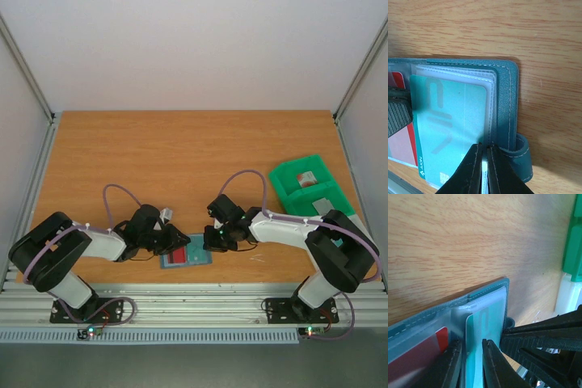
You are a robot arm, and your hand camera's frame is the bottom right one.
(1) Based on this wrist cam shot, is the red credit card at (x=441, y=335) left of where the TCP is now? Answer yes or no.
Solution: yes
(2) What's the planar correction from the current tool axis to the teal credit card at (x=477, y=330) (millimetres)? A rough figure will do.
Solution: 3 millimetres to the right, 5 millimetres up
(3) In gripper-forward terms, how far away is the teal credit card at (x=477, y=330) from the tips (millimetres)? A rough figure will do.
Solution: 10 millimetres
